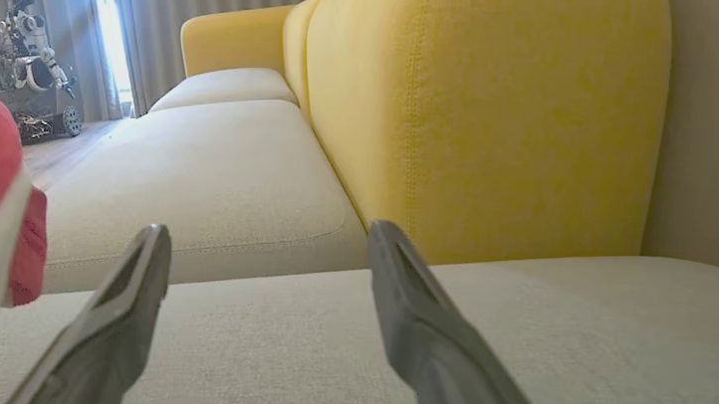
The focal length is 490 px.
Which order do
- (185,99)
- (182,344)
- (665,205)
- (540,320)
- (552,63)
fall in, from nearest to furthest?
(182,344) → (540,320) → (552,63) → (665,205) → (185,99)

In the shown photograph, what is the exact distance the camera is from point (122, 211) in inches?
25.79

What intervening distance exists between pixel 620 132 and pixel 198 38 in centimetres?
266.9

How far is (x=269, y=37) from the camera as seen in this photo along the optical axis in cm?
274.5

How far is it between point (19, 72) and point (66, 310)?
3.376m

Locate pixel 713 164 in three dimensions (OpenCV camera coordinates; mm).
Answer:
(361, -39, 575)

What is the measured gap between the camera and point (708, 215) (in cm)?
58.7

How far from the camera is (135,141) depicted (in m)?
1.050

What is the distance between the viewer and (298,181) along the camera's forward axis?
2.574ft

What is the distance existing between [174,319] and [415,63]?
0.362 metres

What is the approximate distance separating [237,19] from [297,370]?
2.803 metres

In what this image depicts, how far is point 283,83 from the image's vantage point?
2.063 meters

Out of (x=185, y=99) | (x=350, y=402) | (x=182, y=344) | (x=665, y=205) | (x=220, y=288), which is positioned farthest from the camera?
(x=185, y=99)

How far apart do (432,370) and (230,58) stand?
295.8 centimetres

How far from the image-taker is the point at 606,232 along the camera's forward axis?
637mm

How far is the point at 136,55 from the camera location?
3.436 meters

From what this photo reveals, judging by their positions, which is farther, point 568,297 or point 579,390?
point 568,297

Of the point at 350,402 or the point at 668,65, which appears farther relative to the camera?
the point at 668,65

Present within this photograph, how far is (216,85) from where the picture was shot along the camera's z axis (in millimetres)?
2069

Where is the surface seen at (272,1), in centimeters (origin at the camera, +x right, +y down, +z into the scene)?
(-63.2, -146.9, 352.1)

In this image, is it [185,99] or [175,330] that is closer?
[175,330]

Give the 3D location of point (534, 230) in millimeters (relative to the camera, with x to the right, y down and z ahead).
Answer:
(198, 33, 616)

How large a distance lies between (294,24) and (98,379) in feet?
6.456
